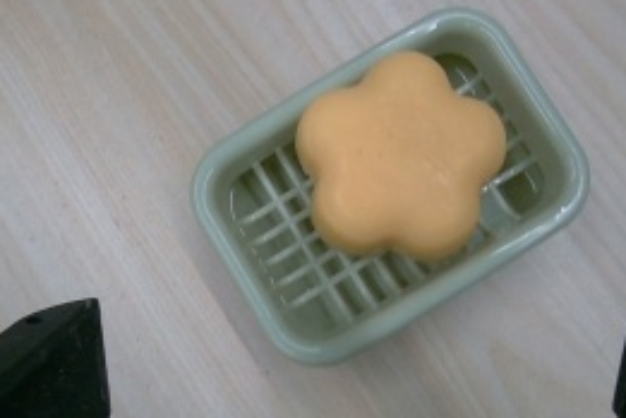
Q1. Judging by the image, how wide do you think the orange flower-shaped soap is (centimetres)? Tell me briefly.
A1. To grasp the orange flower-shaped soap, the gripper must open about 6.2 cm.

